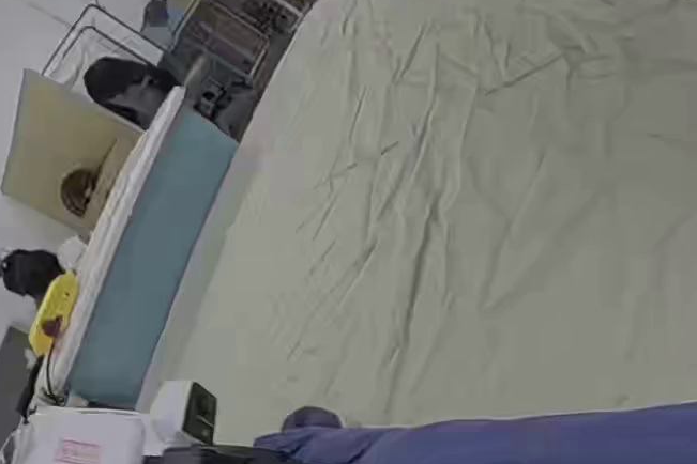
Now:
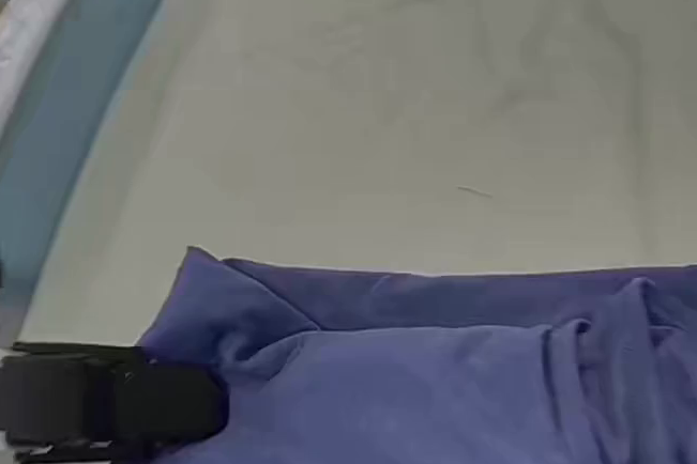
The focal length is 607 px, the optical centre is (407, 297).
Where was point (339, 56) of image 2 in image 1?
[302, 216]
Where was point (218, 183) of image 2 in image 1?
[234, 317]
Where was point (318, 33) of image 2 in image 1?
[297, 197]
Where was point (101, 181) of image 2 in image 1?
[182, 312]
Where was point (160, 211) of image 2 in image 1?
[206, 337]
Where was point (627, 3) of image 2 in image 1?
[440, 159]
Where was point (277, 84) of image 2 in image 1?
[272, 239]
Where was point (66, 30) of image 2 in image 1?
[153, 194]
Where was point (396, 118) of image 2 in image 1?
[315, 267]
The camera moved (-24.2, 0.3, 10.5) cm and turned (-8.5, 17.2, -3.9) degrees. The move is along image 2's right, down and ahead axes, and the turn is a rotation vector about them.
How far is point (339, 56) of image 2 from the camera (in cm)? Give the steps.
Same point in image 1: (302, 216)
Lens distortion: too large to triangulate
Depth ≈ 48.0 cm
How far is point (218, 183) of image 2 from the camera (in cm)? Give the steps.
Same point in image 1: (234, 317)
Lens distortion: too large to triangulate
Depth ≈ 50.7 cm
